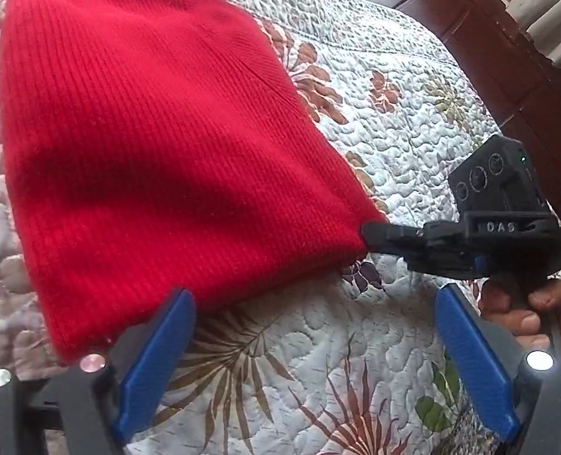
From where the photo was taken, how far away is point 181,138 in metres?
0.160

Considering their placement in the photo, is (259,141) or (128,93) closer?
(128,93)

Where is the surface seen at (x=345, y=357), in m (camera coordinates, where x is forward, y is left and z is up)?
(0.208, -0.038, -0.081)

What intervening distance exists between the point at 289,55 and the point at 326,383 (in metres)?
0.306

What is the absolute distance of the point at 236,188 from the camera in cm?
17.5

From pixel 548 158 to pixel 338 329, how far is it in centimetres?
101.0

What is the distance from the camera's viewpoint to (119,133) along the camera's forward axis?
14.1 centimetres

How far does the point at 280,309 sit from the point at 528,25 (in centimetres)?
110.4

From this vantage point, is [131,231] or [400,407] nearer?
[131,231]

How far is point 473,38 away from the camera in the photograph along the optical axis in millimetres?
904

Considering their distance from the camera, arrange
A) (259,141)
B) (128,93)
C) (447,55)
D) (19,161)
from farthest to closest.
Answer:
(447,55) > (259,141) > (128,93) > (19,161)

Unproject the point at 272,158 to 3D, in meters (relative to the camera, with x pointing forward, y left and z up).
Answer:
(0.199, 0.004, 0.039)

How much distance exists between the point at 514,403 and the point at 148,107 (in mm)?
175

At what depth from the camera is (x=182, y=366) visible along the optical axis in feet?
0.499

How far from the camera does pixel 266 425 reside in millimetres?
159

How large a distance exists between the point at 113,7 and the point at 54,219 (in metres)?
0.160

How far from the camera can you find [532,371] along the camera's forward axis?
0.065 m

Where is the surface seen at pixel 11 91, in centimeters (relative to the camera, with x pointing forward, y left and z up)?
(11.8, 12.1, 5.5)

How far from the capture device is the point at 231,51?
9.15 inches

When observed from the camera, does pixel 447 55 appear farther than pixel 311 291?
Yes

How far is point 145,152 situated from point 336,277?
15.4 cm

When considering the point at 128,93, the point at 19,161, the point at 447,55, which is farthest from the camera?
the point at 447,55

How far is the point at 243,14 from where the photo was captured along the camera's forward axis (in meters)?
0.261
